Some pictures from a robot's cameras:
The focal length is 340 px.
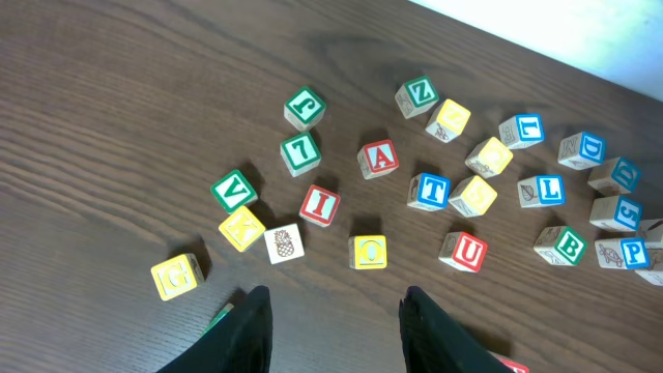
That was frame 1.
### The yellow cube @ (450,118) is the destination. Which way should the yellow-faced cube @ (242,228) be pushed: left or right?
right

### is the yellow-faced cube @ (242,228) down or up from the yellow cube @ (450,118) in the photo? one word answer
down

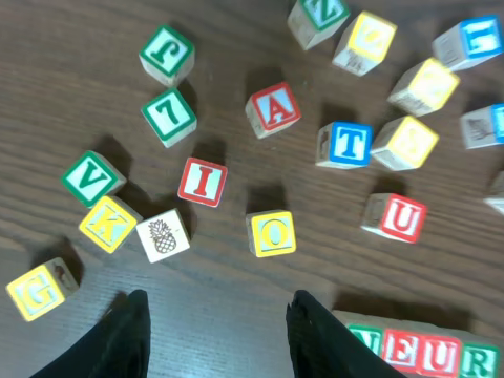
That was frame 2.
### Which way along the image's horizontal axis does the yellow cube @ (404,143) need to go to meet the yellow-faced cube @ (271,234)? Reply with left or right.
left

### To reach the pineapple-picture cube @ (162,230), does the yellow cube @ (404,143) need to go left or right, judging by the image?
left

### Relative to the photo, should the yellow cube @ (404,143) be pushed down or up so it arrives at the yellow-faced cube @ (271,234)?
down

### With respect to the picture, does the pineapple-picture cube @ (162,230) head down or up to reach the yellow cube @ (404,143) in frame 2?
up

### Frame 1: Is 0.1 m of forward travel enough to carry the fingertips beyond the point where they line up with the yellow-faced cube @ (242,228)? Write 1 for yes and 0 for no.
0

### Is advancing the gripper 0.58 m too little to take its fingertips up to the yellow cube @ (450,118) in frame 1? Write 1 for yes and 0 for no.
0

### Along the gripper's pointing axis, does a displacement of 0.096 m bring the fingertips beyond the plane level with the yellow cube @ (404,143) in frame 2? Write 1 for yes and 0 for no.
0

